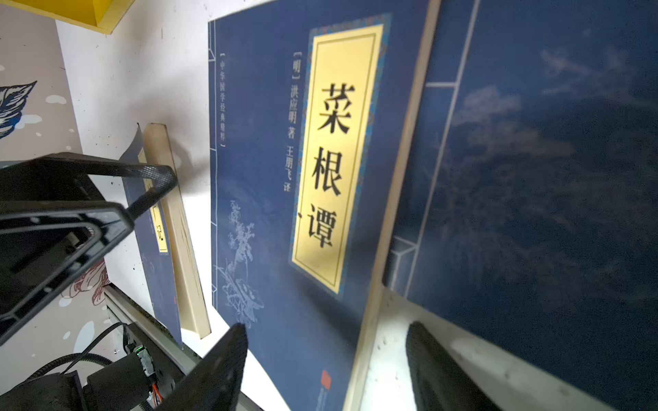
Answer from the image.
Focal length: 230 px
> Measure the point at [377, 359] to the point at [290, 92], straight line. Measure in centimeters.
Roughly 12.4 centimeters
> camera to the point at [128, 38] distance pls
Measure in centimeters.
Roughly 23.4 centimeters
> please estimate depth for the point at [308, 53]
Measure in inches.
Roughly 3.7 inches
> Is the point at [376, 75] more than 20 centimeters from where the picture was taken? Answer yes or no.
No
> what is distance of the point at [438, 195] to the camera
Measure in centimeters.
Roughly 7.5 centimeters
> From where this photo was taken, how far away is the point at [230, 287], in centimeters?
Roughly 16.3 centimeters
